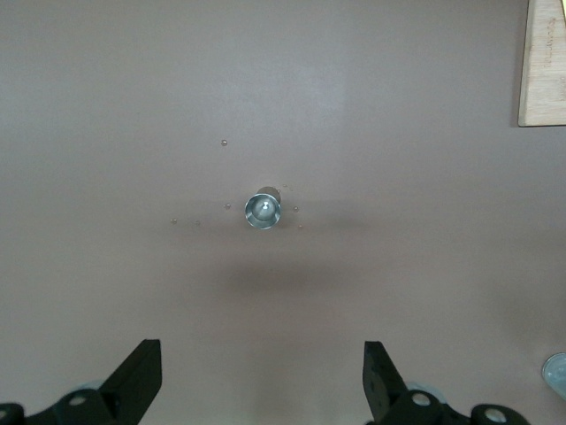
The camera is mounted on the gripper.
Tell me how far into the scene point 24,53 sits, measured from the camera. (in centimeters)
approximately 52.2 cm
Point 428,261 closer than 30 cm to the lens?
nope
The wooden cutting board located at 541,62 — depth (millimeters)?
approximately 513 mm
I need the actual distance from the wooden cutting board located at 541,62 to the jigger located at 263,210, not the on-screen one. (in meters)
approximately 0.476 m
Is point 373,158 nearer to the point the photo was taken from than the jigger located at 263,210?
nope
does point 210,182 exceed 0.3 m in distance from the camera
yep
